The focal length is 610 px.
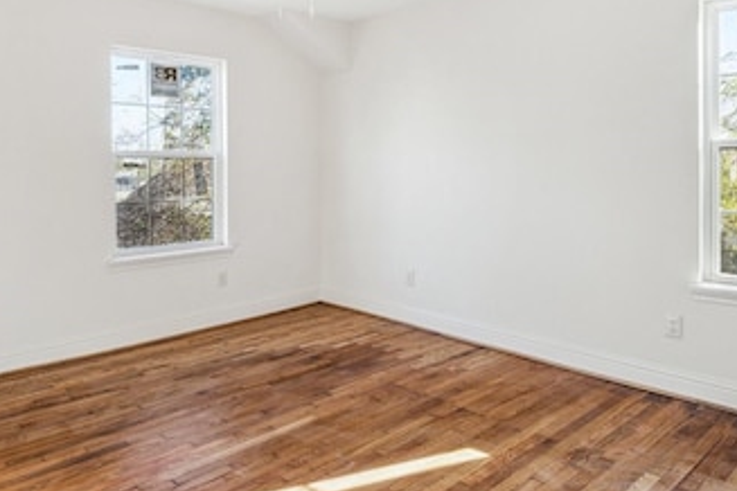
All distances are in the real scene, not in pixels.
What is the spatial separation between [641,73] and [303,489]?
2839mm

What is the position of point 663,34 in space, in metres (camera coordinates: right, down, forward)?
(1.65, -1.19, 3.33)

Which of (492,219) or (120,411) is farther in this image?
(492,219)

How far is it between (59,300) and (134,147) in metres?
1.17

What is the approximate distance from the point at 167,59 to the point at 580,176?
3.08m

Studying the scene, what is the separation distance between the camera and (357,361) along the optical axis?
13.5 ft

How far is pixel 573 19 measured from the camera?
12.1 feet

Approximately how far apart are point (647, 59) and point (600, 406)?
6.39 feet

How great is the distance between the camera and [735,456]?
2.84m

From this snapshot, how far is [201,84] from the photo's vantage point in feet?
15.4

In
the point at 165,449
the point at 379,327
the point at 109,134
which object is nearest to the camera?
the point at 165,449

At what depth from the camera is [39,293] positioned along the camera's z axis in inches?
154

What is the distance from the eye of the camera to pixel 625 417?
3245 millimetres

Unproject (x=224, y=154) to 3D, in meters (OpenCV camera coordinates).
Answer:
(-1.18, -0.76, 4.85)

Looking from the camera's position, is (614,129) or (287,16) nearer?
(614,129)

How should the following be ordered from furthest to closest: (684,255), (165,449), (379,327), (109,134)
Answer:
(379,327)
(109,134)
(684,255)
(165,449)

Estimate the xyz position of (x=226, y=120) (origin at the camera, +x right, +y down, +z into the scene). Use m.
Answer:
(-1.15, -1.03, 4.81)

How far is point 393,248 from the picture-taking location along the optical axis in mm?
5053

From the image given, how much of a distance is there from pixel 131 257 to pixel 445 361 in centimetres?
232

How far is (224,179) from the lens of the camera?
4.87m

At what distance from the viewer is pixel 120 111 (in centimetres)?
424

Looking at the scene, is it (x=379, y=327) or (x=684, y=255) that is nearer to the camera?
(x=684, y=255)

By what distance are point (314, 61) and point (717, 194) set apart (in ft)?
11.0
